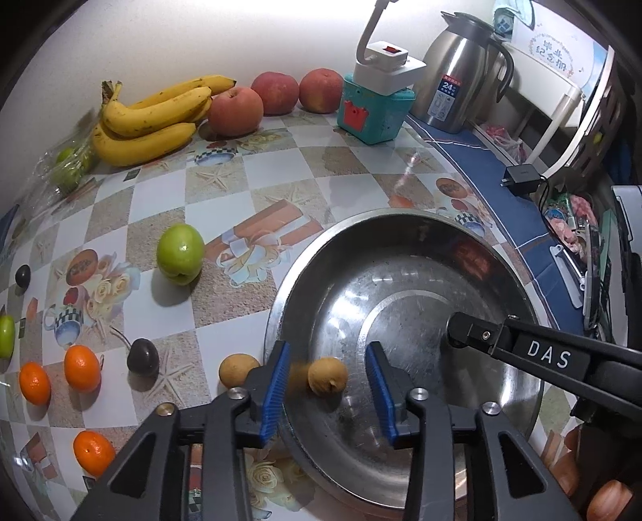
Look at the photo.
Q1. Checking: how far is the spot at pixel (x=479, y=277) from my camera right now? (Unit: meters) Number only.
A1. 0.205

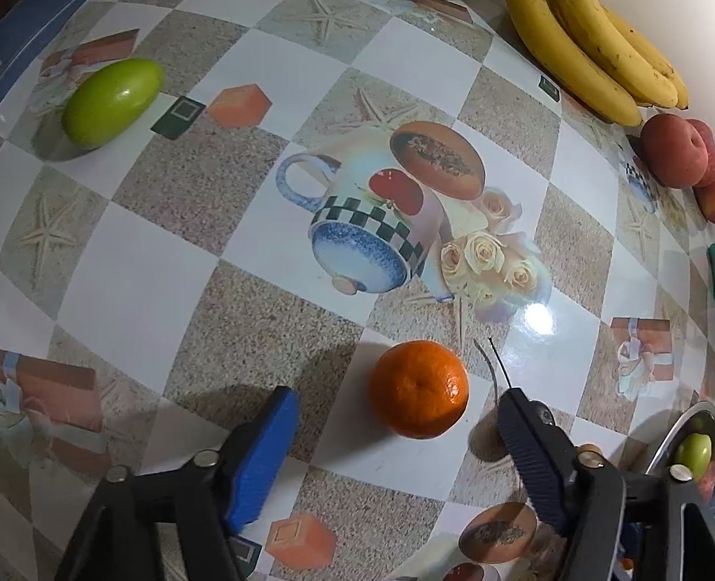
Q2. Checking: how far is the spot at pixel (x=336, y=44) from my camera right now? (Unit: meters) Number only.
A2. 0.158

